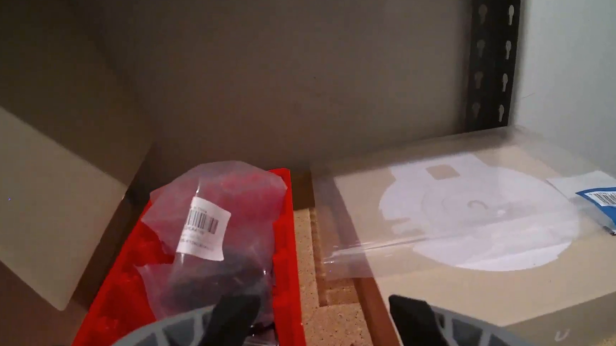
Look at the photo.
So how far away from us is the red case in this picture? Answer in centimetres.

17.2 cm

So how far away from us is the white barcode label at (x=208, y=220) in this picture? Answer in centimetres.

18.5 cm

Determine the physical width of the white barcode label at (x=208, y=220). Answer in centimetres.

2.2 cm

